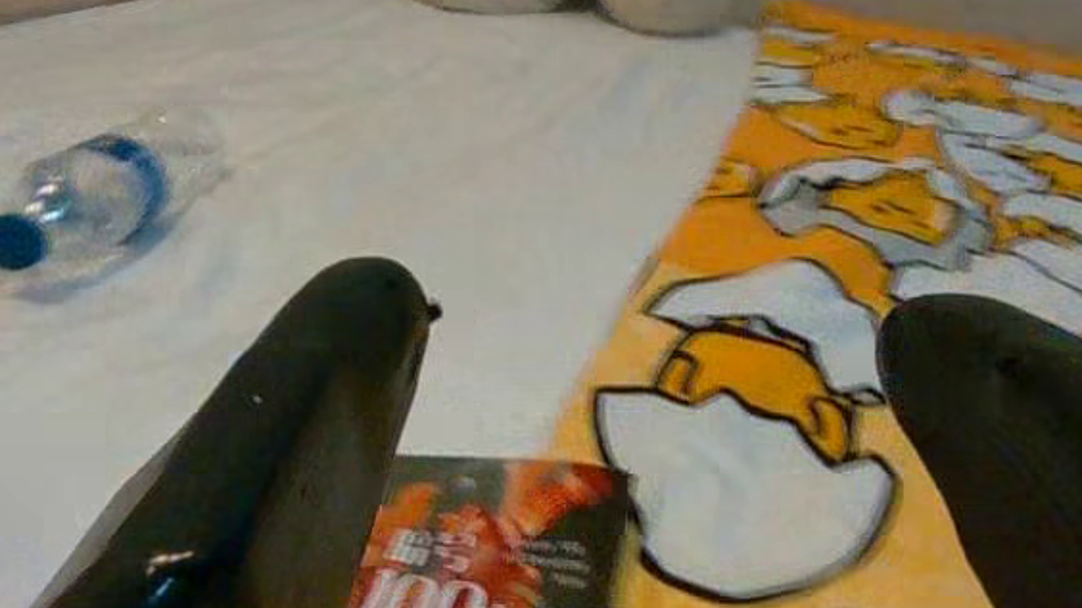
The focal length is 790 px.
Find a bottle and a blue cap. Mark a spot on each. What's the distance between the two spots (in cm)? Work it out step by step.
Bottle: pixel (91, 196), depth ≈ 44.3 cm
Blue cap: pixel (14, 240), depth ≈ 40.6 cm
Gap across the image ≈ 3.0 cm
Depth gap = 44.3 - 40.6 = 3.7 cm
Distance = √(gap across the image² + depth gap²) = √(3.0² + 3.7²) = 4.8 cm
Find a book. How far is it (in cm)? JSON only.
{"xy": [484, 584], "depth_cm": 27.7}
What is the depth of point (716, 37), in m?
1.058
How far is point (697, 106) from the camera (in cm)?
80.1
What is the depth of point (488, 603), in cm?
27.0
